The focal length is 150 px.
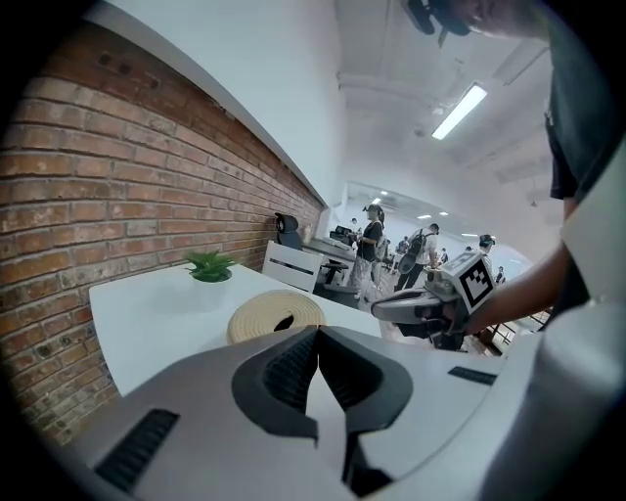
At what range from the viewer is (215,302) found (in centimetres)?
33.8

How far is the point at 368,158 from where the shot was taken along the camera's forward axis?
2.803 m

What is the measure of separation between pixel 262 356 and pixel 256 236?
1.116 metres

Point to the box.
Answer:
[277, 315]

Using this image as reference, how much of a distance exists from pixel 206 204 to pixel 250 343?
0.748m

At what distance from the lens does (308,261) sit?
0.925 metres

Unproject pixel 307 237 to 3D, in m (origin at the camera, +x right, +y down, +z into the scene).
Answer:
(-0.106, -0.182, 1.907)

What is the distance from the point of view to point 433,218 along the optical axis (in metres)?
3.336

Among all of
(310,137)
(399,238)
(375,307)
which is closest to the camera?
(375,307)

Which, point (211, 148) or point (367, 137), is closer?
point (211, 148)

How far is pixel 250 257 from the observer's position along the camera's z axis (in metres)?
1.078

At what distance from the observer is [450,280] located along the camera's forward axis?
0.178 metres

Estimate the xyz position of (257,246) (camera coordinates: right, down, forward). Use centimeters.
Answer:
(-46.2, -4.1, 112.9)

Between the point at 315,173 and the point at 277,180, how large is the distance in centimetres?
61.9

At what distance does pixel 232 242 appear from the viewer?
83.4 centimetres

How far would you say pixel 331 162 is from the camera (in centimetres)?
206.9

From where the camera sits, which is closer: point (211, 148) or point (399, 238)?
point (211, 148)

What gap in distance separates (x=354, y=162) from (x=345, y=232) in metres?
1.593
